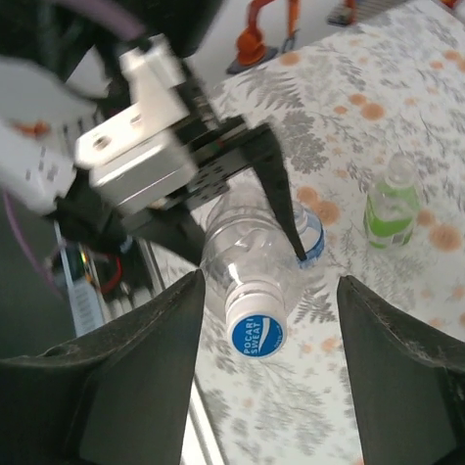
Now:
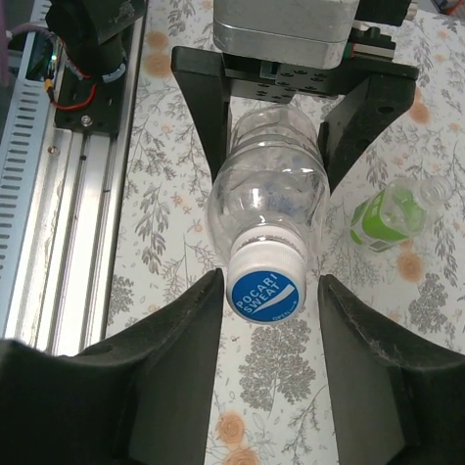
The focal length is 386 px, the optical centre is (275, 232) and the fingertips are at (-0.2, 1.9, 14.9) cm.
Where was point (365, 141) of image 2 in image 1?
[282, 181]
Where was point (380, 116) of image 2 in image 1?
[270, 164]
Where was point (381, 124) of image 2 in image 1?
[276, 168]
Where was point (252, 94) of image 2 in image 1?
[200, 202]
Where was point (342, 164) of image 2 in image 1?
[283, 207]
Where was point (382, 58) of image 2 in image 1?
[241, 133]
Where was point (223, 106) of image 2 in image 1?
[177, 229]
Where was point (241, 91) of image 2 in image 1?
[194, 205]
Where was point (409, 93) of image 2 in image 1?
[270, 141]
